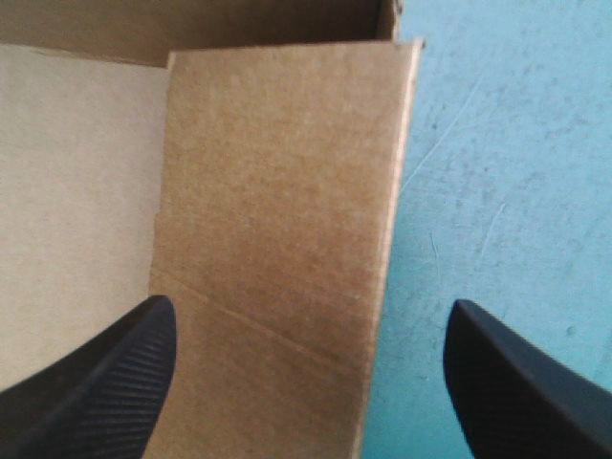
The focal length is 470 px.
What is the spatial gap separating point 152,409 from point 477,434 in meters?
0.07

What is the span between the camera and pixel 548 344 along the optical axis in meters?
0.23

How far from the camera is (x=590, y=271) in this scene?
22.3 cm

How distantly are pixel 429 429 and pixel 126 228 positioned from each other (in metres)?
0.18

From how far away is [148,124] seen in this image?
0.746 ft

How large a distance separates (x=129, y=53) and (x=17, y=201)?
0.09m

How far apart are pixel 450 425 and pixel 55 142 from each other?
0.774ft

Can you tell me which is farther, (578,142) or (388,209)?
(578,142)

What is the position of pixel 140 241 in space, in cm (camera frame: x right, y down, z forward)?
(-8.1, 1.7, 23.3)

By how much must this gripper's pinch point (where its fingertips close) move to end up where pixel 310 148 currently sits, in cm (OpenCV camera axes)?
(0.0, -4.8, 0.3)

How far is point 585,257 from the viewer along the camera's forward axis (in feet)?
0.73

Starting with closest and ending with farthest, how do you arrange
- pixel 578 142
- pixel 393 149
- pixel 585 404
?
pixel 585 404
pixel 393 149
pixel 578 142

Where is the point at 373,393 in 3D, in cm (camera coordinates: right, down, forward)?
(3.4, 9.2, 23.4)

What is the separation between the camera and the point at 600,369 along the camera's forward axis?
227mm

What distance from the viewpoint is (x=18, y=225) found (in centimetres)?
23.5

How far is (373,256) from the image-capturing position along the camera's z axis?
0.12 metres

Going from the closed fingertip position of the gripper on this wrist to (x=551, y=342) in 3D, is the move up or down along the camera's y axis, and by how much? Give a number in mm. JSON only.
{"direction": "down", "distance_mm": 32}

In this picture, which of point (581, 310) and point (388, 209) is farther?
point (581, 310)

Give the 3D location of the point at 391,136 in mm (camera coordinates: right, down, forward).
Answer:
(20, -17, 110)

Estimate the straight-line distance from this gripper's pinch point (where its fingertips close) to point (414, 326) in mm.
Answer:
122

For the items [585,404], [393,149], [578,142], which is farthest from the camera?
[578,142]

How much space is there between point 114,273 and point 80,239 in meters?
0.02

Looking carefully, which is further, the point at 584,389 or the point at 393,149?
the point at 393,149

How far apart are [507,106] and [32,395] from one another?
211 mm

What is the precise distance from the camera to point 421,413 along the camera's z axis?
233 mm

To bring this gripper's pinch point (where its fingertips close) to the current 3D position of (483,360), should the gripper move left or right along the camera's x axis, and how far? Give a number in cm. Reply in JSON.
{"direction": "right", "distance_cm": 3.6}

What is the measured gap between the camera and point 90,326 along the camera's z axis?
23.7 cm
